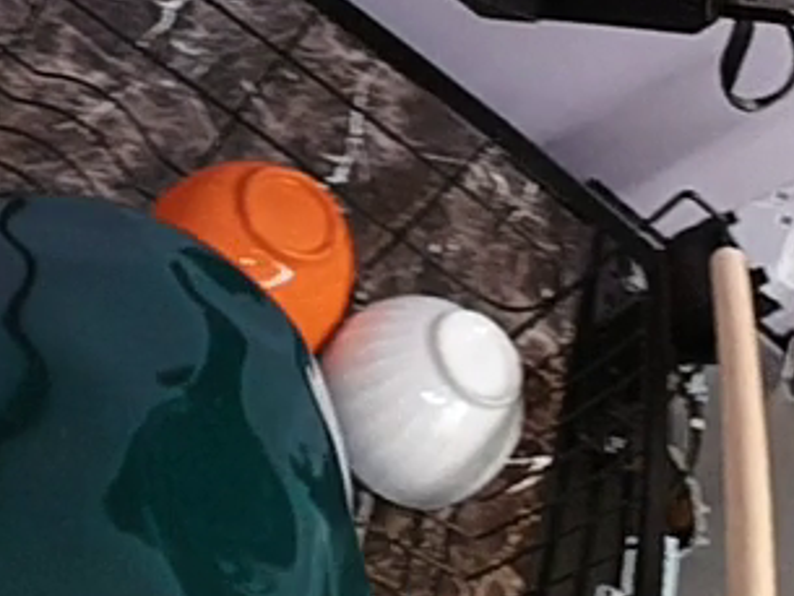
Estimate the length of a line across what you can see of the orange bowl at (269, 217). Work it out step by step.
Actual span ≈ 9.9 cm
Opposite edges: (201, 169), (350, 295)
Span in pixels = sqrt((350 - 201)^2 + (295 - 169)^2) = 195 px
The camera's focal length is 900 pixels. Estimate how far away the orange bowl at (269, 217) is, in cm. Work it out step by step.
Depth = focal length * actual span / span in pixels = 900 * 9.9 / 195 = 45.7 cm
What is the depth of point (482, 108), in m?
0.75
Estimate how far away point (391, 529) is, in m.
0.45
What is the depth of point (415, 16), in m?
0.80
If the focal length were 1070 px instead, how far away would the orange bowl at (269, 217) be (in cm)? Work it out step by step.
Depth = focal length * actual span / span in pixels = 1070 * 9.9 / 195 = 54.3 cm
